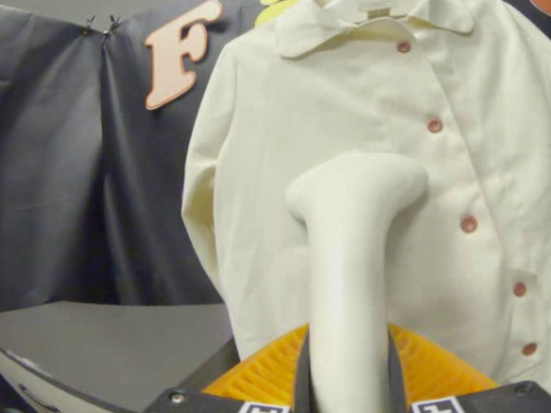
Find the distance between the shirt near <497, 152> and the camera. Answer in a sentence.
The shirt near <497, 152> is at a depth of 8.5 in.
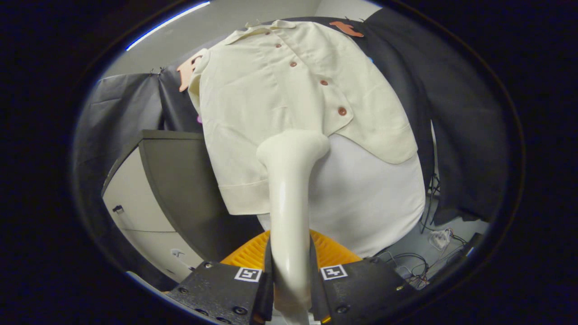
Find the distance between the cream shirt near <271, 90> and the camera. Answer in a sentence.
The cream shirt near <271, 90> is at a depth of 9.5 in.
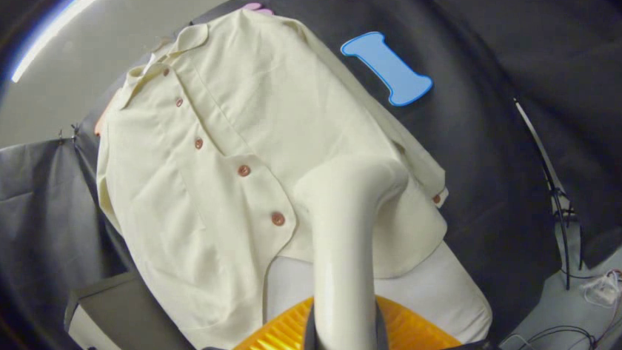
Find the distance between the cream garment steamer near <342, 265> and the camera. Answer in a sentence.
The cream garment steamer near <342, 265> is at a depth of 4.7 in.
